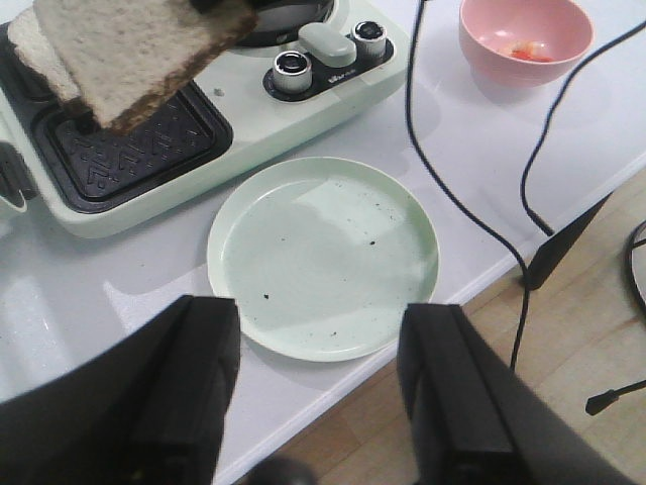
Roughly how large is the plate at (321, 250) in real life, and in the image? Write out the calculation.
Real size ≈ 18.3 cm
Edges: (207, 259), (437, 259)
Apparent size = 437 - 207 = 230 px
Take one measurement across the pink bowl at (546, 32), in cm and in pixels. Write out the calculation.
Real size ≈ 12.7 cm
Edges: (460, 43), (590, 43)
Apparent size = 590 - 460 = 130 px
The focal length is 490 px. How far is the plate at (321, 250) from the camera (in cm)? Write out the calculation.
Distance = focal length × real size / apparent size = 490 × 18.3 / 230 = 39.0 cm
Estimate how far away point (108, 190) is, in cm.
37.4
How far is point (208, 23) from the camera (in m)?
0.273
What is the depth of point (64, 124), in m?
0.408
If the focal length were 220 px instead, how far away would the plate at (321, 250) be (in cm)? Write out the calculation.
Distance = focal length × real size / apparent size = 220 × 18.3 / 230 = 17.5 cm
